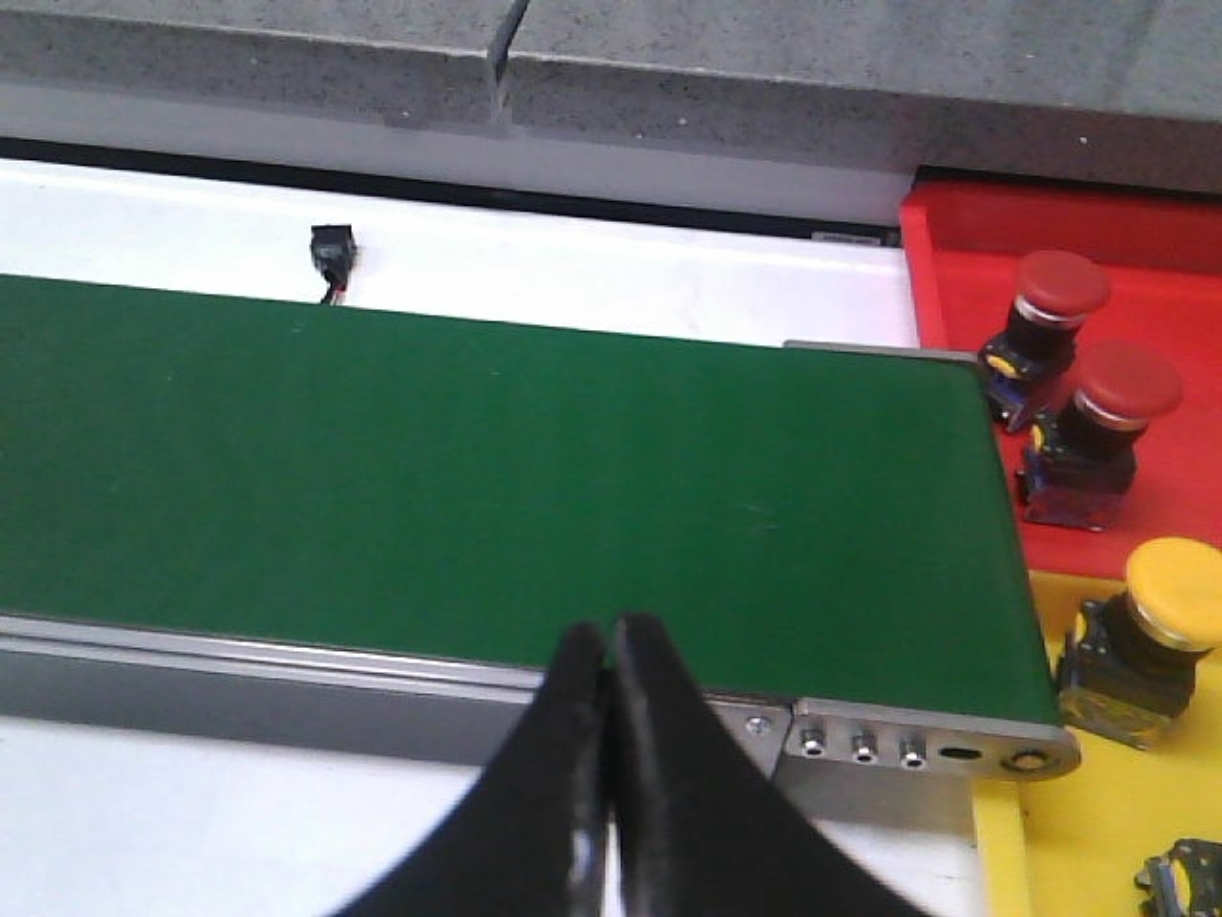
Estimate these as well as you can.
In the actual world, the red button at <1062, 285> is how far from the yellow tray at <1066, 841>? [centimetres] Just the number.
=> 21
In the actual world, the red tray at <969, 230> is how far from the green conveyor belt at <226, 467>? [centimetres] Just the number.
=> 40
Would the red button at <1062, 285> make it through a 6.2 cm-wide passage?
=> yes
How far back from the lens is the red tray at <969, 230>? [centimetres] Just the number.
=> 52
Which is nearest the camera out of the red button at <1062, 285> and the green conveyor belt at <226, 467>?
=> green conveyor belt
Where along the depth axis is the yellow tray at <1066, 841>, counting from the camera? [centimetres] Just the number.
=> 31
